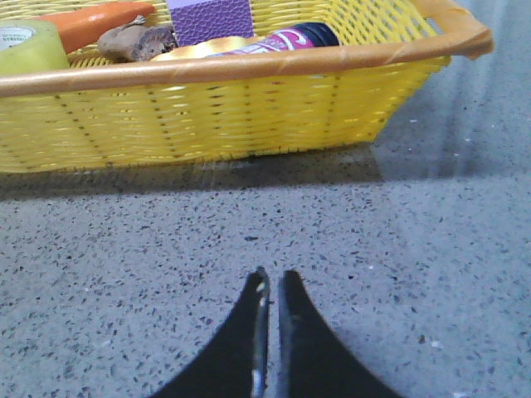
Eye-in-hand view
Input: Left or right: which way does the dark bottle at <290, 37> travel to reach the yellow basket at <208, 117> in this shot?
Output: Left.
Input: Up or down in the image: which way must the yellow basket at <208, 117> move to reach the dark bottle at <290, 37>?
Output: Up.
